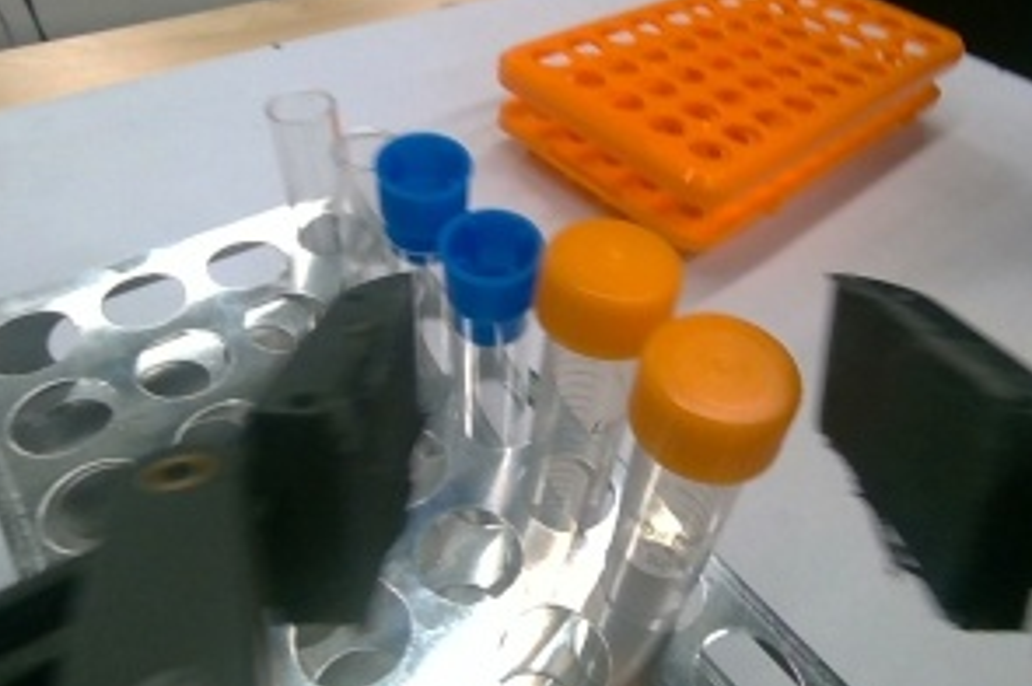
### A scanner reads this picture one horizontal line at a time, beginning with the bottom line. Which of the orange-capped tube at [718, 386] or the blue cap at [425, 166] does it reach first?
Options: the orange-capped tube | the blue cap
the orange-capped tube

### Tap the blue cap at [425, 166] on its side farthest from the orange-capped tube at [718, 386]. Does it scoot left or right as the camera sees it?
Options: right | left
right

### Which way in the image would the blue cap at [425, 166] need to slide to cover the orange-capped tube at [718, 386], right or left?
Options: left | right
right

